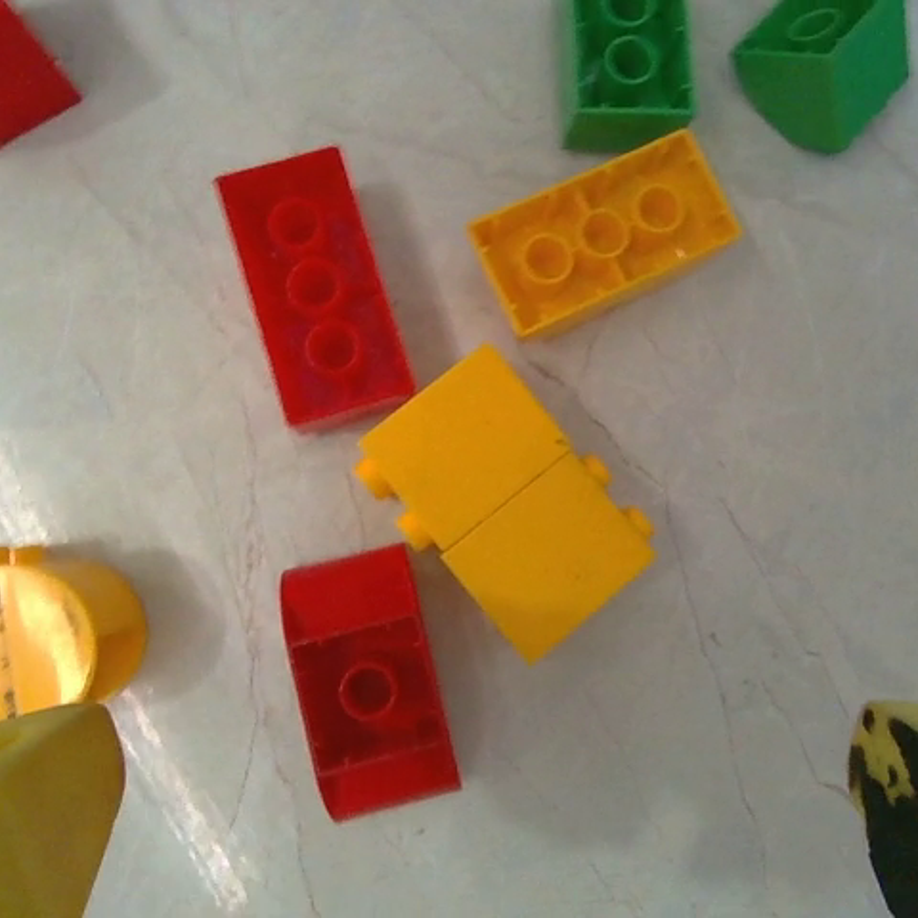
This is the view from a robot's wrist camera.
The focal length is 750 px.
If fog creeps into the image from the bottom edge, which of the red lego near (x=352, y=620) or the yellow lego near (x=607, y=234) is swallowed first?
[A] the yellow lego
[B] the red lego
B

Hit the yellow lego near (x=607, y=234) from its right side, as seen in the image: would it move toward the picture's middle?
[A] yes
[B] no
A

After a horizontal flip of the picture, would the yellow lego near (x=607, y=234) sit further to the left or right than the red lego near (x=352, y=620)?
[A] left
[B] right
A

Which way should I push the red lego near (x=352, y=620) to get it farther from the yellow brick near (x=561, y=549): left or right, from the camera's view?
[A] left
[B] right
A

